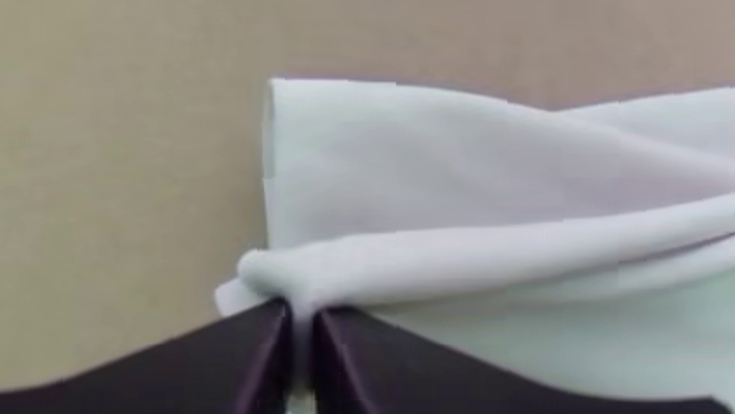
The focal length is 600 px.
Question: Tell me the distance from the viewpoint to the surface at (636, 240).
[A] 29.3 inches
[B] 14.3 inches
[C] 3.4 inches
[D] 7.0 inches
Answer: D

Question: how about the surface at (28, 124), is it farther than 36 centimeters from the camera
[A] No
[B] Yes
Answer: A

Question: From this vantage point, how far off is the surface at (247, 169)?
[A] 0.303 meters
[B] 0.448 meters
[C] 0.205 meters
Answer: C

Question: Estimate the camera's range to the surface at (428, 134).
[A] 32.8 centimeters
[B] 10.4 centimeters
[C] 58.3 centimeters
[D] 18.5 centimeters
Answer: D

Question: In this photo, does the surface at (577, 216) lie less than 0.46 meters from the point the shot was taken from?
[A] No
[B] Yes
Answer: B

